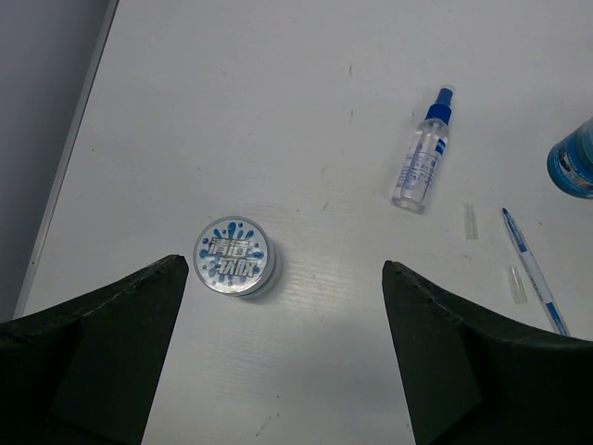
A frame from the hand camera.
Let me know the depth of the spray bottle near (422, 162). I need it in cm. 33.5
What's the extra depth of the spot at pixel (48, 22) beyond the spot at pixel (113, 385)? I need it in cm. 31.8
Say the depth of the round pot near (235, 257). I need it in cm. 28.9
